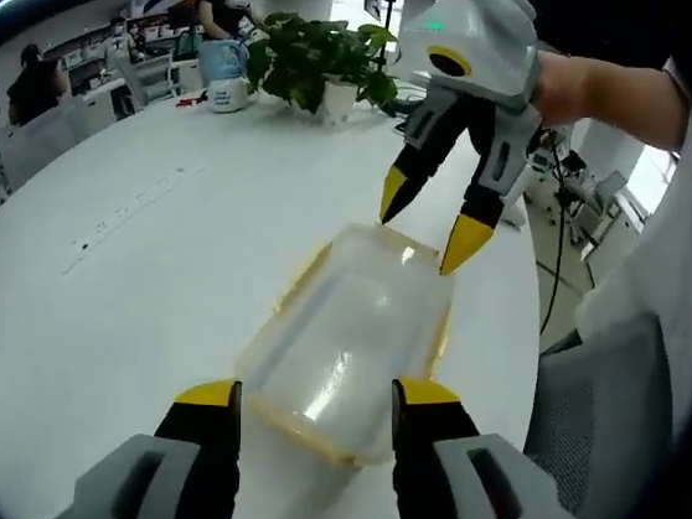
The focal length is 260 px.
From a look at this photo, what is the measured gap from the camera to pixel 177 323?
207mm

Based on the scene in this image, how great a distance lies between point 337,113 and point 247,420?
577 mm

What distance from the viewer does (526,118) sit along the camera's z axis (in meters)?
0.117

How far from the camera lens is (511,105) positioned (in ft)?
0.396

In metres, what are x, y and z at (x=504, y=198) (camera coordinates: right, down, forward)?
(0.101, -0.038, 0.142)

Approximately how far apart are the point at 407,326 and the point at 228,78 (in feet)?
2.333

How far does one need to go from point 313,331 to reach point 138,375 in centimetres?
17.3

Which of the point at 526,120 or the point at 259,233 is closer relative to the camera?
the point at 526,120

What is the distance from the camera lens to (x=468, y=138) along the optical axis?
0.755m

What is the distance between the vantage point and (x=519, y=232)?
0.423m

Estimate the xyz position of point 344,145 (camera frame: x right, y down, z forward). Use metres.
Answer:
(-0.001, -0.233, 0.503)

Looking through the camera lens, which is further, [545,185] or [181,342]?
[545,185]

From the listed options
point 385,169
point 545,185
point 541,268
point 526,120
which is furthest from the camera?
point 545,185

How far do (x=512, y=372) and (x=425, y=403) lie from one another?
231mm

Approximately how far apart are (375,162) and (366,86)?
223 mm

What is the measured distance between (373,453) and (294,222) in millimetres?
270

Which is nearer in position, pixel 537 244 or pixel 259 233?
pixel 259 233

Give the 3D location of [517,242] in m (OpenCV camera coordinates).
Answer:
(0.310, -0.031, 0.399)

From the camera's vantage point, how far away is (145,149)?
0.414 meters

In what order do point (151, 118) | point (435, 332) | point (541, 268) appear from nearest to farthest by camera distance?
point (435, 332)
point (151, 118)
point (541, 268)

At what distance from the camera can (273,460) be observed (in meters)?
0.151

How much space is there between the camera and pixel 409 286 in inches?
11.29

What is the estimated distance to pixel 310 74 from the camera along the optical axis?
45.3cm
